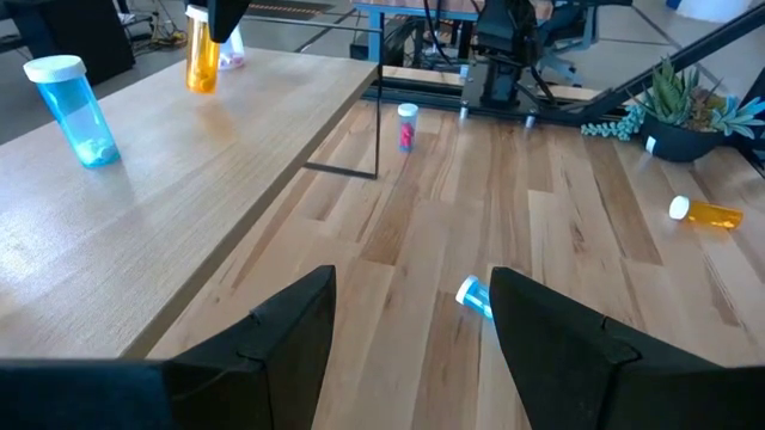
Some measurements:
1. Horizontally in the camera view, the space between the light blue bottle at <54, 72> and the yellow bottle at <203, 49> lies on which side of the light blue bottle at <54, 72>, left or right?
right
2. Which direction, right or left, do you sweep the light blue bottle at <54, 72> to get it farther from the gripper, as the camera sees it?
left
